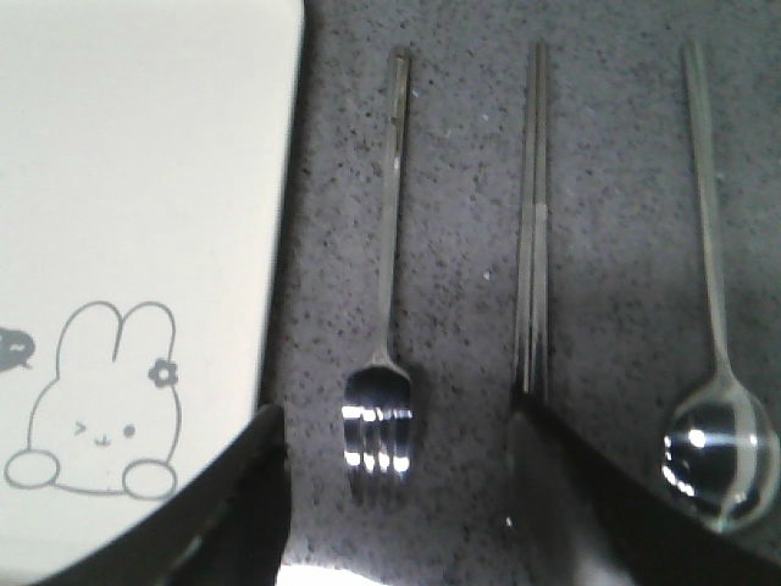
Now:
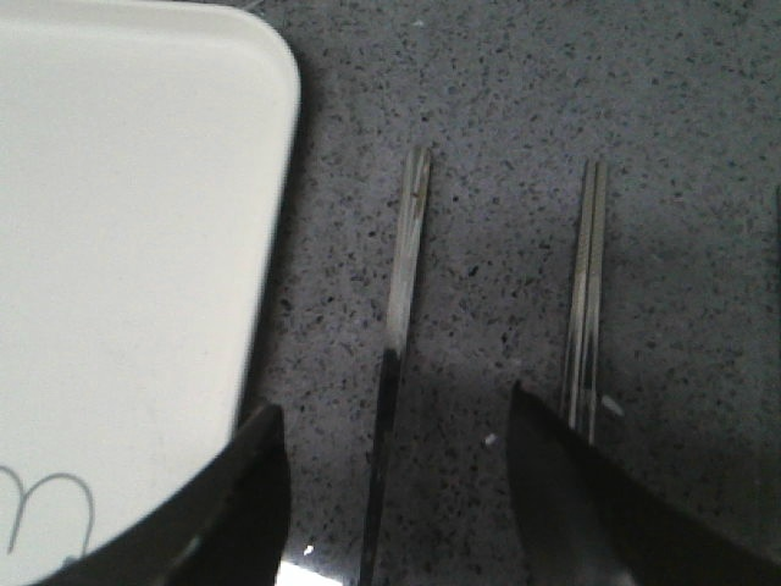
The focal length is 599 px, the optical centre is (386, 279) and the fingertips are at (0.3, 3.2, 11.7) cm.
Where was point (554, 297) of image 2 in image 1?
[512, 144]
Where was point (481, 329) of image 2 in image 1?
[457, 174]
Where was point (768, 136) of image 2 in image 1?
[671, 10]
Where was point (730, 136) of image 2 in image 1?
[641, 14]
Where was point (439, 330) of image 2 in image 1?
[425, 178]
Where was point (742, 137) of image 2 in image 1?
[651, 14]
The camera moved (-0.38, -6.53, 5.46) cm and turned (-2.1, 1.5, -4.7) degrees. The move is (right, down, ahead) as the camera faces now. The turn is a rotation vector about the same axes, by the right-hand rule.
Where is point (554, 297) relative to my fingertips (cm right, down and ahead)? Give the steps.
In image 1: (512, 144)
Lens distortion: small
Without the rotation = (512, 144) rotated by (2.1, -1.5, 4.7) degrees = (508, 132)
Parallax in y = 132 - 297 = -165 px
Pixels from centre = 132 - 279 = -147 px
Depth = (focal length × move down - pixels from centre × move ahead) / parallax = (599 × (-6.53) - (-147) × 5.46) / (-165) = (-3911.47 - (-802.62)) / (-165) = -3108.85 / (-165) = 18.8 cm
Right of the camera = (x - centre x) × depth / focal length = (554 - 386) × 18.8 / 599 = 5.3 cm
Down from the camera = (y - centre y) × depth / focal length = (297 - 279) × 18.8 / 599 = 0.6 cm
From the fingertips = (right, down, depth) - fingertips = (5.3, 0.6, 18.8) - (0.3, 3.2, 11.7) = (5.0, -2.6, 7.1) cm
If I closed now, would that point be between the fingertips? no
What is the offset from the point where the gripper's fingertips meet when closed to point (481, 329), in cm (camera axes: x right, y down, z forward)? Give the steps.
In image 1: (457, 174)
Lens distortion: small
Without the rotation = (457, 174) rotated by (2.1, -1.5, 4.7) degrees = (451, 157)
Parallax in y = 157 - 329 = -172 px
Pixels from centre = 157 - 279 = -122 px
Depth = (focal length × move down - pixels from centre × move ahead) / parallax = (599 × (-6.53) - (-122) × 5.46) / (-172) = (-3911.47 - (-666.12)) / (-172) = -3245.35 / (-172) = 18.9 cm
Right of the camera = (x - centre x) × depth / focal length = (481 - 386) × 18.9 / 599 = 3.0 cm
Down from the camera = (y - centre y) × depth / focal length = (329 - 279) × 18.9 / 599 = 1.6 cm
From the fingertips = (right, down, depth) - fingertips = (3.0, 1.6, 18.9) - (0.3, 3.2, 11.7) = (2.7, -1.6, 7.2) cm
If I closed now, would that point be between the fingertips? no
